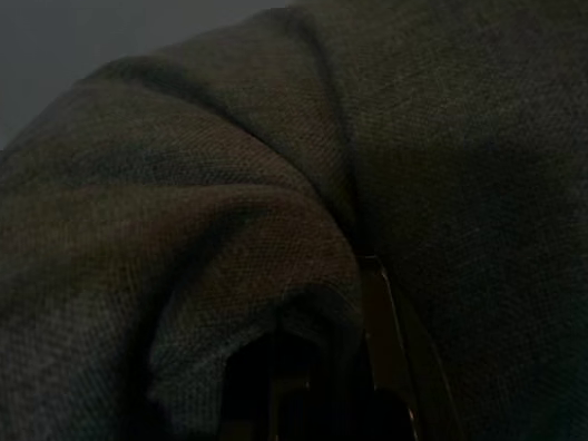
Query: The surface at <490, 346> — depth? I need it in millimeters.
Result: Around 82 millimeters.
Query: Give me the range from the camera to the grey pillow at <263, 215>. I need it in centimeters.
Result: 7.3 centimeters.
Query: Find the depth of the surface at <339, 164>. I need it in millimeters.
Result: That's 93 millimeters.
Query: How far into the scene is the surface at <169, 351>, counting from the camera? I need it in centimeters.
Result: The depth is 6.2 centimeters.
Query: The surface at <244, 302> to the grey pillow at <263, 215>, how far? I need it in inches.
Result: Roughly 0.6 inches in a straight line.
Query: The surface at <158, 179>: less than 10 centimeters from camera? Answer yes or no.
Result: yes
